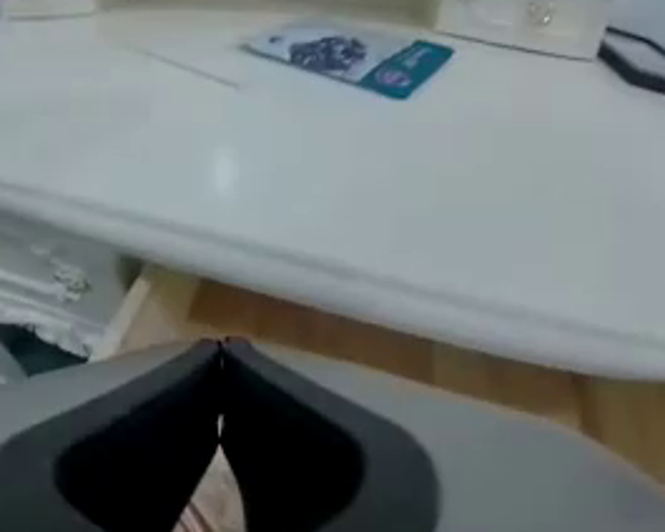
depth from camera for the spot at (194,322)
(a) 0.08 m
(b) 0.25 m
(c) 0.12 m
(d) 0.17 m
b
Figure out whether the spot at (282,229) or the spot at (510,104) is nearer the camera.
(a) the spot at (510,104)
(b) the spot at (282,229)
b
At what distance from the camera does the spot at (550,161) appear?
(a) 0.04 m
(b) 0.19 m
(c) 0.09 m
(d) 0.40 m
b
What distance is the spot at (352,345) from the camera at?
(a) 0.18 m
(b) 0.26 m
b
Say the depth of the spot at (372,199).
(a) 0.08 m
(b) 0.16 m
b
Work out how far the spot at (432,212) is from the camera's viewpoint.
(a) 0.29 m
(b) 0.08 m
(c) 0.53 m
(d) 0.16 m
d
